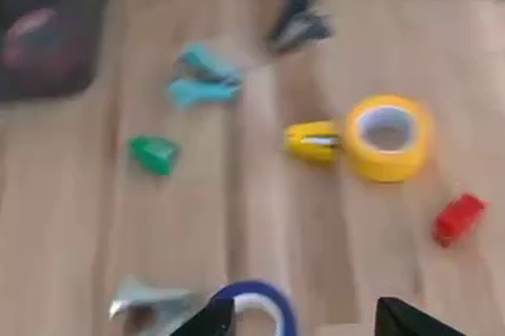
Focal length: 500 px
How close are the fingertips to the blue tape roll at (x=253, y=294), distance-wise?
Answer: 8.1 inches
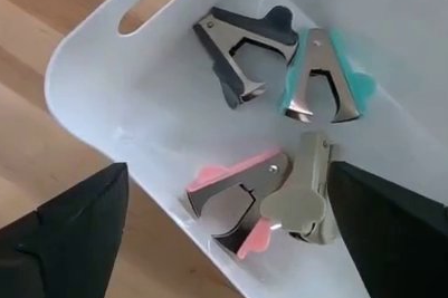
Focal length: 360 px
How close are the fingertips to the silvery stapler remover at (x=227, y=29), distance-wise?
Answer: 4.2 inches
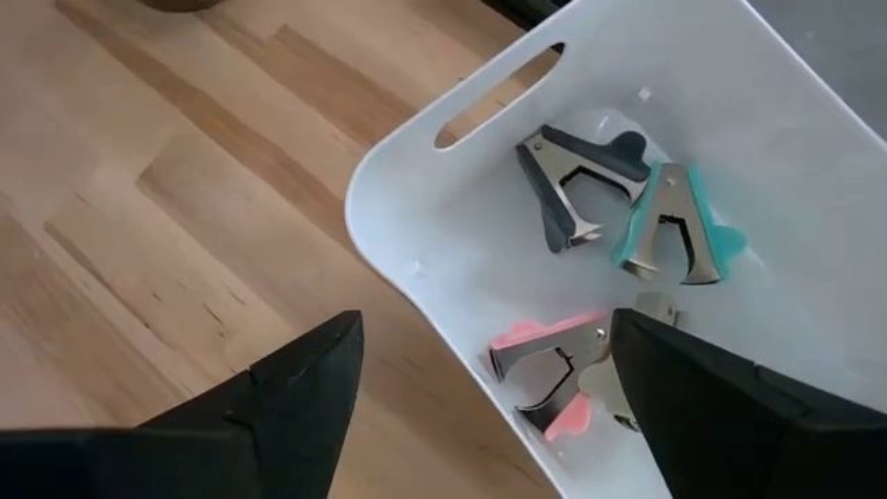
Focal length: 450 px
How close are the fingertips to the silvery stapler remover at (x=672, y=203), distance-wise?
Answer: 4.6 inches
